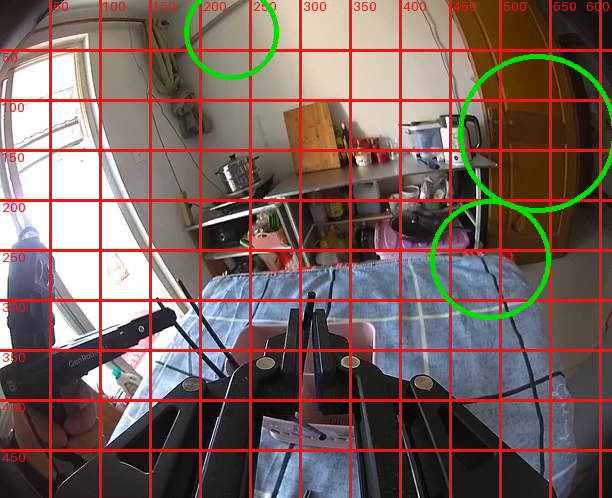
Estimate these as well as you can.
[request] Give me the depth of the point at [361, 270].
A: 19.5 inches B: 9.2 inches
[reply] A
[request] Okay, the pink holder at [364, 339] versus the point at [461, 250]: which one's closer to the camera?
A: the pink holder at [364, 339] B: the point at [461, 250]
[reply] A
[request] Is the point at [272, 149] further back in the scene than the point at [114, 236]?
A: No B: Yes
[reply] A
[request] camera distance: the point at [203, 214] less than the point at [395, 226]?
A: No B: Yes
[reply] A
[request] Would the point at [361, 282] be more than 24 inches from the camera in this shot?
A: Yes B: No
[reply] B
